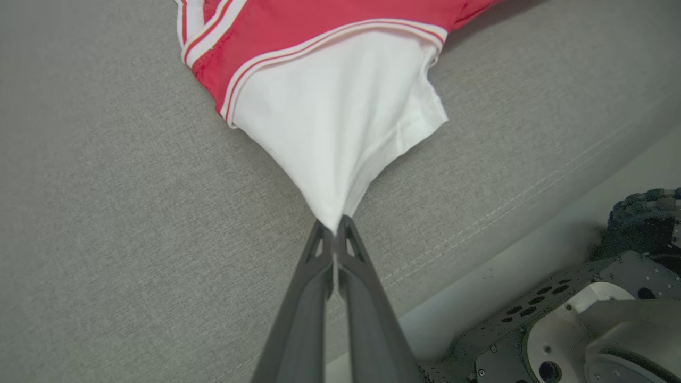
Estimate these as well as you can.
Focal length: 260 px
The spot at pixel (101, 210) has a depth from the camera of 174 mm.
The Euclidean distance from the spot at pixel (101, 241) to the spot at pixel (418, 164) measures 220 mm.
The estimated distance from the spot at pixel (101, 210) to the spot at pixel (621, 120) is 387 mm.
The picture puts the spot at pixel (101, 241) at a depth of 169 mm.
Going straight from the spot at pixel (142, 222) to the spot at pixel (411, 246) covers 177 mm.
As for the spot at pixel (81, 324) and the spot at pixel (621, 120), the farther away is the spot at pixel (621, 120).
